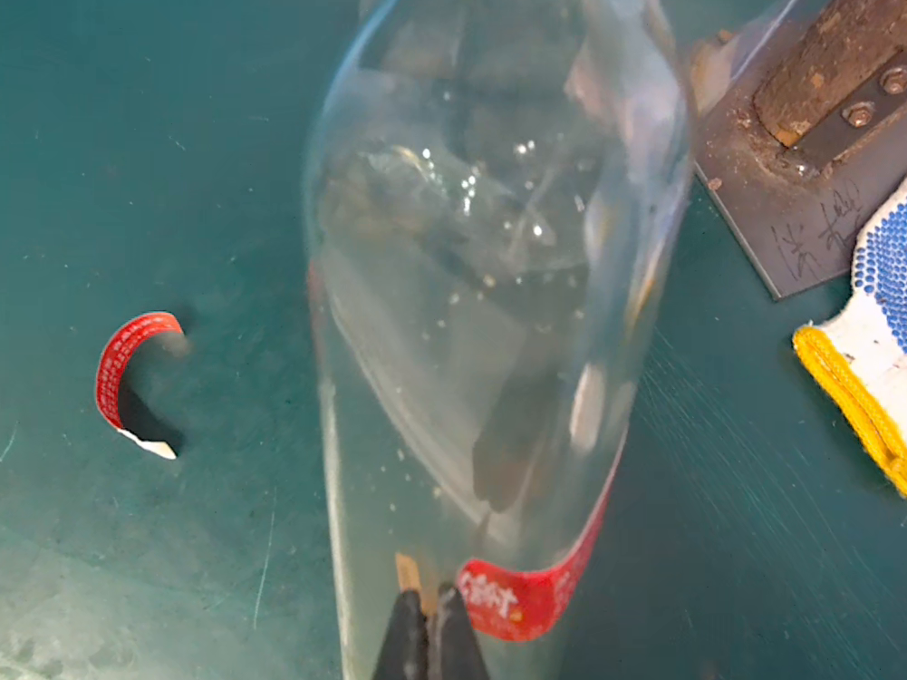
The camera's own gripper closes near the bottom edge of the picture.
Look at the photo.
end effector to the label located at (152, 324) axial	0.16 m
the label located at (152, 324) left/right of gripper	left
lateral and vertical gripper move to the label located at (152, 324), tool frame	left 0.11 m, down 0.04 m
